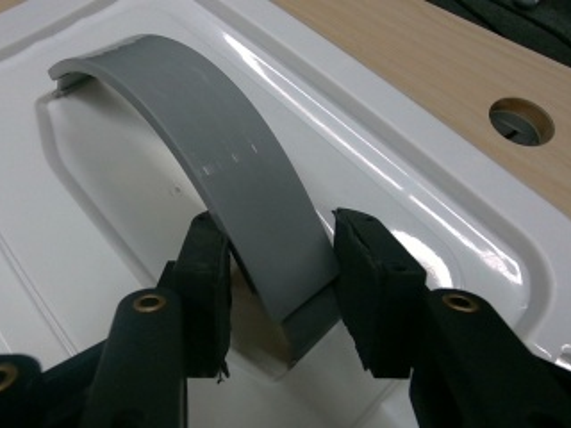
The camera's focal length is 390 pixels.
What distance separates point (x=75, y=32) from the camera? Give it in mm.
About 331 mm.
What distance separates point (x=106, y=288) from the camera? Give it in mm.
About 237 mm.
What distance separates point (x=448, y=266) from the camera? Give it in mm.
About 262 mm.
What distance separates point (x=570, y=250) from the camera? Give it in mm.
About 273 mm.
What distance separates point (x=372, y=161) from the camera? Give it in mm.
About 297 mm.
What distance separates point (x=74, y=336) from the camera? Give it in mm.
About 221 mm.
